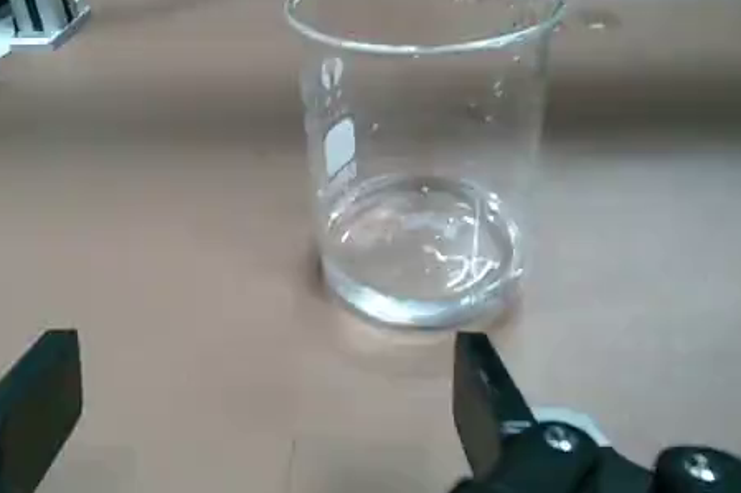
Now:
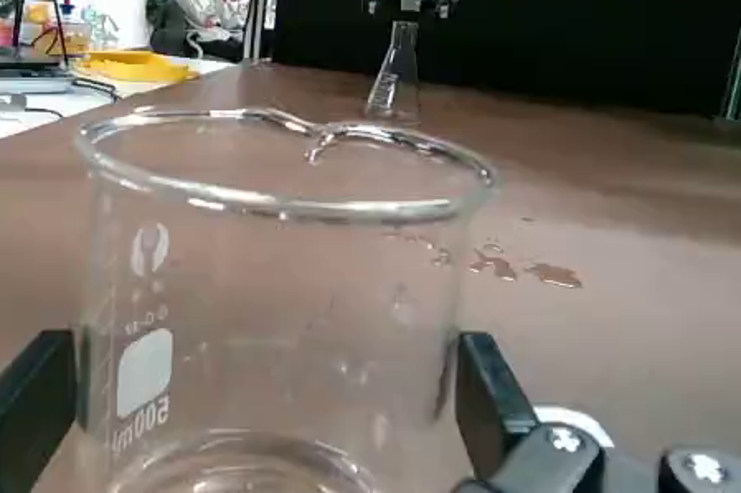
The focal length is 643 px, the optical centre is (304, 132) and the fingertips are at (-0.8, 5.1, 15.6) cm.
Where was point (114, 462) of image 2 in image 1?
[329, 201]
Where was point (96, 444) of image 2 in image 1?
[318, 193]
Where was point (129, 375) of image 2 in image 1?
[330, 151]
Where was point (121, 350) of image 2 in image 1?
[324, 137]
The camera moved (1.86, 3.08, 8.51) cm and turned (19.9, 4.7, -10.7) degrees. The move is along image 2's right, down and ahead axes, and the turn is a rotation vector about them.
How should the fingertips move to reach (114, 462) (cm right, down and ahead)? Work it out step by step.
Same point in image 1: (329, 201)
Lens distortion: small
Without the rotation = (329, 201) rotated by (-19.9, -4.7, 10.7) degrees = (239, 444)
Shift in x = 239 - 114 = 125 px
Pixels from centre = 239 - 304 = -65 px
Depth = (focal length * move right - pixels from centre * move ahead) / shift = (643 * 1.86 - (-65) * 8.51) / 125 = (1195.98 - (-553.15)) / 125 = 1749.13 / 125 = 14.0 cm
Right of the camera = (x - centre x) * depth / focal length = (114 - 304) * 14.0 / 643 = -4.1 cm
Down from the camera = (y - centre y) * depth / focal length = (462 - 132) * 14.0 / 643 = 7.2 cm
From the fingertips = (right, down, depth) - fingertips = (-4.1, 7.2, 14.0) - (-0.8, 5.1, 15.6) = (-3.3, 2.1, -1.6) cm
Is that point where the fingertips would close? no
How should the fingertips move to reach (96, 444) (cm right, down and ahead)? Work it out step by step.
Same point in image 1: (318, 193)
Lens distortion: small
Without the rotation = (318, 193) rotated by (-19.9, -4.7, 10.7) degrees = (228, 432)
Shift in x = 228 - 96 = 132 px
Pixels from centre = 228 - 304 = -76 px
Depth = (focal length * move right - pixels from centre * move ahead) / shift = (643 * 1.86 - (-76) * 8.51) / 132 = (1195.98 - (-646.76)) / 132 = 1842.74 / 132 = 14.0 cm
Right of the camera = (x - centre x) * depth / focal length = (96 - 304) * 14.0 / 643 = -4.5 cm
Down from the camera = (y - centre y) * depth / focal length = (444 - 132) * 14.0 / 643 = 6.8 cm
From the fingertips = (right, down, depth) - fingertips = (-4.5, 6.8, 14.0) - (-0.8, 5.1, 15.6) = (-3.7, 1.7, -1.6) cm
Is that point where the fingertips would close? maybe
